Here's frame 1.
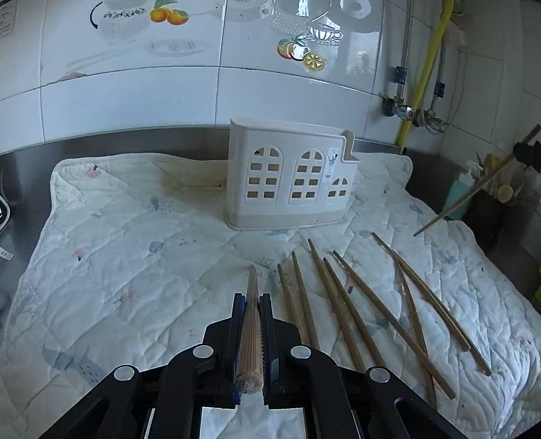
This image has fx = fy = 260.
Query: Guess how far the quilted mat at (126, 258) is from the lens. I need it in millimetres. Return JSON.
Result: {"result_mm": 264}
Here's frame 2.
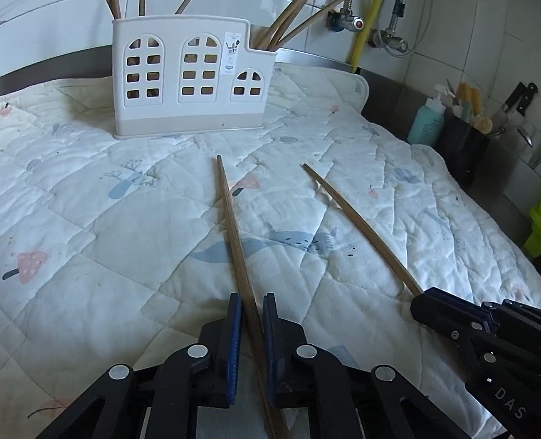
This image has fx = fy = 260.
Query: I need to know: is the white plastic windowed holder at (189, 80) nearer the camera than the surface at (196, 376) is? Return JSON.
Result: {"result": false}
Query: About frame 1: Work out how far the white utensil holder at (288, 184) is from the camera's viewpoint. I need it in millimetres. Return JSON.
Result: {"result_mm": 340}
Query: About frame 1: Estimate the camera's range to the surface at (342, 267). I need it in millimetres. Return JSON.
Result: {"result_mm": 311}
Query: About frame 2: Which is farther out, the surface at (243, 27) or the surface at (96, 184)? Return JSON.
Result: {"result": "surface at (243, 27)"}
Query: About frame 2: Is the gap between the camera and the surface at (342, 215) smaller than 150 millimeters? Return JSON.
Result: {"result": false}
